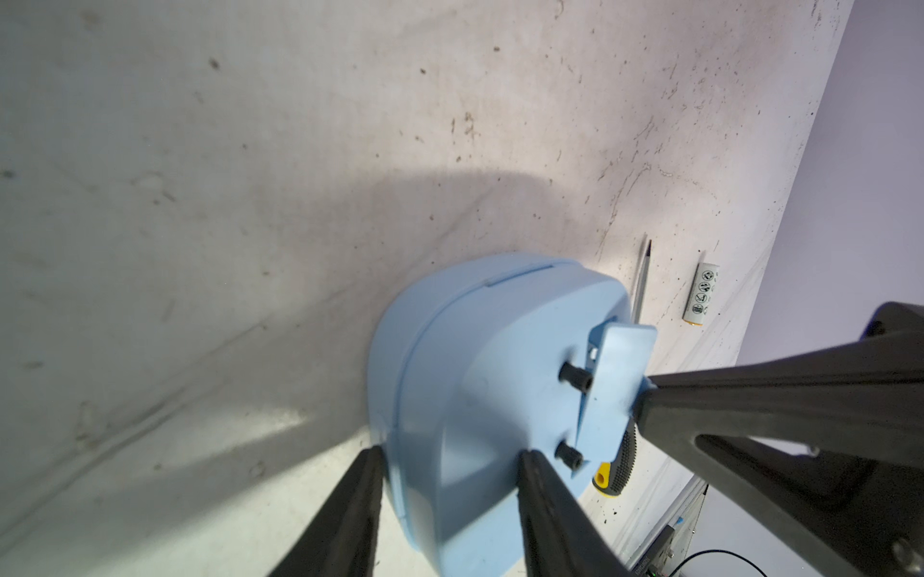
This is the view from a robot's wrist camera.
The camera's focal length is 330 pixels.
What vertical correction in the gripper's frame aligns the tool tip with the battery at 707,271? down by 2.2cm
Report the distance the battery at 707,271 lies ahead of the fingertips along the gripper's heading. 17.8cm
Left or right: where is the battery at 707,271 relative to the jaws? right
